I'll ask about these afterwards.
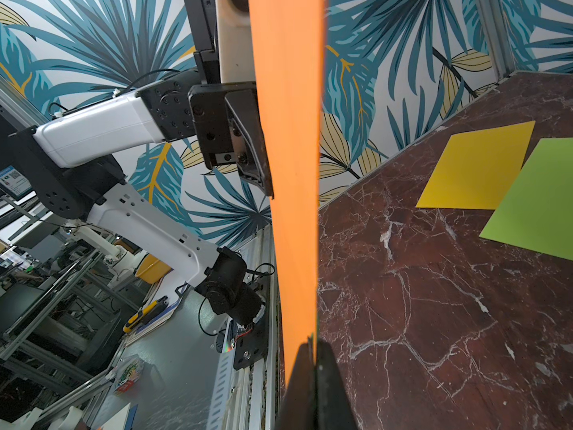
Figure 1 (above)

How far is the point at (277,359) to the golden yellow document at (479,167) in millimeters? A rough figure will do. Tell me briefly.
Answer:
Looks like 482 mm.
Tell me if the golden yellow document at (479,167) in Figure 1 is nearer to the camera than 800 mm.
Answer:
yes
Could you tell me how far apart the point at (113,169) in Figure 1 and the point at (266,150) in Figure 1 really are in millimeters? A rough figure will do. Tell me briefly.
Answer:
It's about 387 mm.
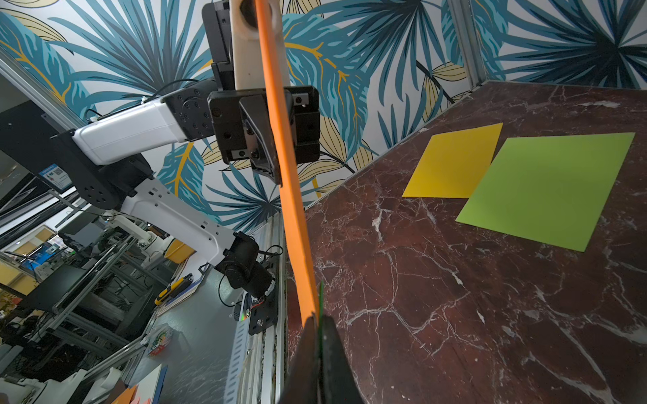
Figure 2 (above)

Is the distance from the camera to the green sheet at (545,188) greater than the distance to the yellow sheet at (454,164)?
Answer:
no
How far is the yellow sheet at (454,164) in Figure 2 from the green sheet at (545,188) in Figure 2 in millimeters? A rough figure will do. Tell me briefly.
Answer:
My estimate is 163 mm.
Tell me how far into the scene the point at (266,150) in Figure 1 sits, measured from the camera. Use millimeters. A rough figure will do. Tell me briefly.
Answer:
Roughly 163 mm.
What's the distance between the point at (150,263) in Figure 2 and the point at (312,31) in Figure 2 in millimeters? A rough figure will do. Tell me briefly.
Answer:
approx 1326 mm
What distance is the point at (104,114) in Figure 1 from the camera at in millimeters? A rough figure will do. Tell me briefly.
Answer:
Its depth is about 326 mm.
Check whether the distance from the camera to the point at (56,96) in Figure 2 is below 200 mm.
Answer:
no
